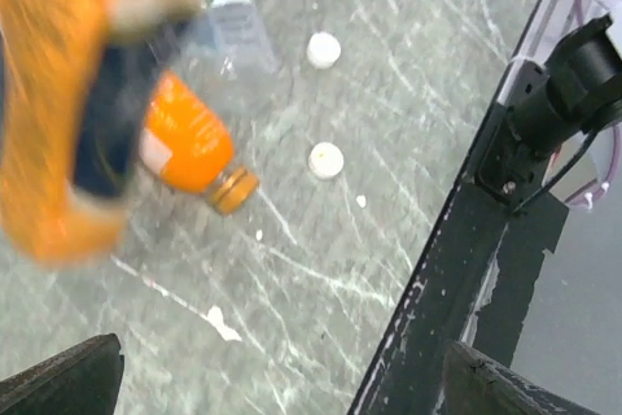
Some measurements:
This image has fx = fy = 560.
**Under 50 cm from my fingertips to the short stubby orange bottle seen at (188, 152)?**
Yes.

